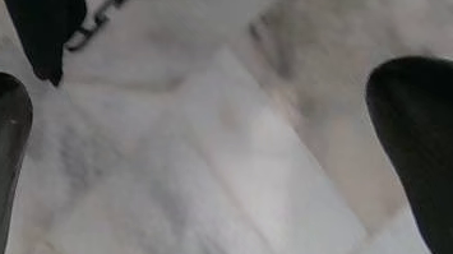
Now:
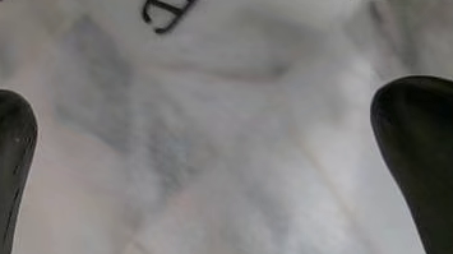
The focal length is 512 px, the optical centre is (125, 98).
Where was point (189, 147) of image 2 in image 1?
[97, 151]
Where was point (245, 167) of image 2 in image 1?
[147, 167]
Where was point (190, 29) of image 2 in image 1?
[99, 48]
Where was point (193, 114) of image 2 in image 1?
[101, 121]
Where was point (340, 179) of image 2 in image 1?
[230, 174]
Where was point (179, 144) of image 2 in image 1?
[88, 149]
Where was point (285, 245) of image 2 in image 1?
[183, 236]
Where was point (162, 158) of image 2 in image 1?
[72, 162]
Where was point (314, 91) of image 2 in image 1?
[206, 99]
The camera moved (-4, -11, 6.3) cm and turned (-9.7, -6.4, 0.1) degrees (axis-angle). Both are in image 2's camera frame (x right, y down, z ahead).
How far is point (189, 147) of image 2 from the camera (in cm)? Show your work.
In image 1: (97, 151)
Lens distortion: small
With the camera's turn undone = (97, 151) rotated by (9.7, 6.4, -0.1) degrees = (154, 64)
Parallax in y = 64 - 147 = -83 px
Pixels from centre = 64 - 98 = -34 px
Depth = (focal length * move down - pixels from centre * move ahead) / parallax = (512 * (-11) - (-34) * 6.3) / (-83) = (-5632 - (-214.2)) / (-83) = -5417.8 / (-83) = 65.3 cm
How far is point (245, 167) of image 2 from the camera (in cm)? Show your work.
In image 1: (147, 167)
Lens distortion: small
With the camera's turn undone = (147, 167) rotated by (9.7, 6.4, -0.1) degrees = (205, 80)
Parallax in y = 80 - 167 = -87 px
Pixels from centre = 80 - 98 = -18 px
Depth = (focal length * move down - pixels from centre * move ahead) / parallax = (512 * (-11) - (-18) * 6.3) / (-87) = (-5632 - (-113.4)) / (-87) = -5518.6 / (-87) = 63.4 cm
